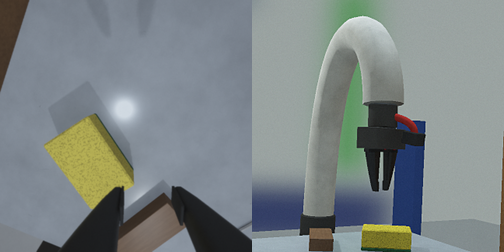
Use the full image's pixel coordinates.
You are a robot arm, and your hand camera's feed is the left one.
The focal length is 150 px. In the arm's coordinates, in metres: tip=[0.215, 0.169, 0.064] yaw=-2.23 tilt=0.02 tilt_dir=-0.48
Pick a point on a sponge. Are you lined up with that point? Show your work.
Sponge: at (91, 159)
Where the gripper would land: (138, 141)
Offset right in the image ≈ -0.056 m
Offset up in the image ≈ -0.009 m
Image right, in the arm's axes = (cos(yaw), sin(yaw)) = (cos(-2.23), sin(-2.23)) = (-0.612, -0.790)
Image up, in the arm's axes = (-sin(yaw), cos(yaw)) = (0.790, -0.612)
Move = offset right · image right + offset up · image up = -0.056 · (-0.612, -0.790) + (-0.009) · (0.790, -0.612) = (0.027, 0.050) m
Goal = tip + move = (0.215, 0.169) + (0.027, 0.050) = (0.242, 0.219) m
Length of the move = √(0.027² + 0.050²) = 0.057 m
Lined up (within 0.02 m)? 0.057 ≥ 0.02, so no
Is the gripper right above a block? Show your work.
Block: at (149, 226)
Where the gripper would land: (138, 141)
Offset right in the image ≈ 0.014 m
Offset up in the image ≈ -0.113 m
Image right, in the arm's axes = (cos(yaw), sin(yaw)) = (cos(-2.23), sin(-2.23)) = (-0.612, -0.790)
Image up, in the arm's axes = (-sin(yaw), cos(yaw)) = (0.790, -0.612)
Move = offset right · image right + offset up · image up = 0.014 · (-0.612, -0.790) + (-0.113) · (0.790, -0.612) = (-0.098, 0.058) m
Goal = tip + move = (0.215, 0.169) + (-0.098, 0.058) = (0.117, 0.227) m
Length of the move = √((-0.098)² + 0.058²) = 0.114 m
Lined up (within 0.02 m)? 0.114 ≥ 0.02, so no
